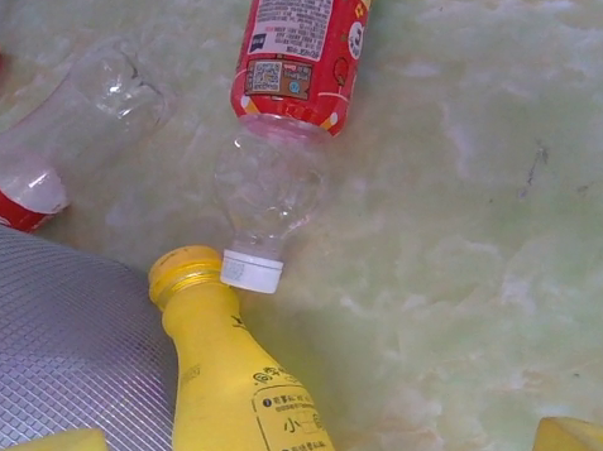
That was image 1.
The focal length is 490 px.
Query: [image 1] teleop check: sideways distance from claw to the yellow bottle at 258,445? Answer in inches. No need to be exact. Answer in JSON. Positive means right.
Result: {"right_in": -1}
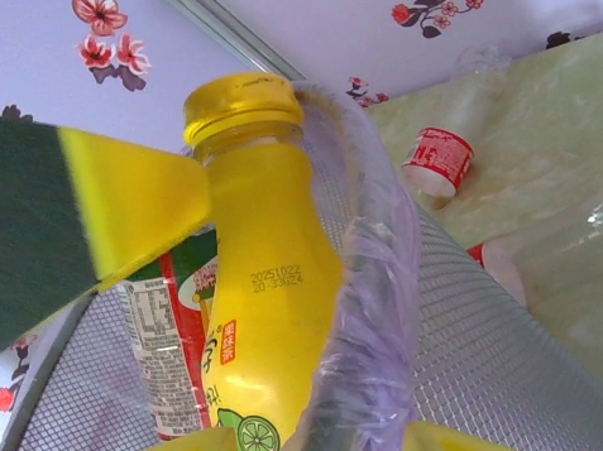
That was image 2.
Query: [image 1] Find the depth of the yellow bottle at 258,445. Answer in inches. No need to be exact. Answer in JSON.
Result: {"value_in": 8}
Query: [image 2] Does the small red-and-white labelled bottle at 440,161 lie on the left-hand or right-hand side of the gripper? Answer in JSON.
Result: {"value": "right"}
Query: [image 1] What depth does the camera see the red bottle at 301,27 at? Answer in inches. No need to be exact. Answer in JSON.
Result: {"value_in": 9}
